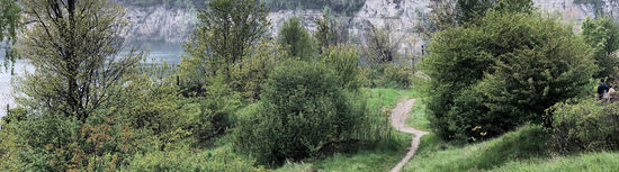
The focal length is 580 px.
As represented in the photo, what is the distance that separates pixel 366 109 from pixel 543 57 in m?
9.40

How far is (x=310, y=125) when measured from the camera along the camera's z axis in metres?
23.8

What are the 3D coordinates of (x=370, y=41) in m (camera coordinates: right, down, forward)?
(7.18, -5.03, 64.85)

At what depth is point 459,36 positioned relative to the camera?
23.1 metres

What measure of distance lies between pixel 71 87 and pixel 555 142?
1573 centimetres

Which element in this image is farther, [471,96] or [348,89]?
[348,89]

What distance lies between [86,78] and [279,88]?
7.11 meters

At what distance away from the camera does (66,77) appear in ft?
68.5

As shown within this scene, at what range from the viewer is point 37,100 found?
21.3 metres

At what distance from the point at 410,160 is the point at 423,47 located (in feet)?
127

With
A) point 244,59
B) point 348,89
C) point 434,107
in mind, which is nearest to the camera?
point 434,107

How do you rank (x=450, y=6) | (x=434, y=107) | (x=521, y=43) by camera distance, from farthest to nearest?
(x=450, y=6)
(x=434, y=107)
(x=521, y=43)

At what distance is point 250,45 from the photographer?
3462 centimetres

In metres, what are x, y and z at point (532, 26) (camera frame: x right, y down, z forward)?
(8.16, -2.18, 20.16)

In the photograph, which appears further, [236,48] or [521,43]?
[236,48]

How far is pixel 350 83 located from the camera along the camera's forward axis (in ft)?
103

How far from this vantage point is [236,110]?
106 feet

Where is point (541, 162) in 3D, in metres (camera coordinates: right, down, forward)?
(5.03, 1.65, 11.87)

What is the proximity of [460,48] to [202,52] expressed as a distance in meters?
16.5

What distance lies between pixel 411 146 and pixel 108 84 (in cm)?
1229

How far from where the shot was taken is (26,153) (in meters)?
18.0

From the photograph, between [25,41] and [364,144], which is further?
[364,144]

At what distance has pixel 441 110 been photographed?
77.8 feet
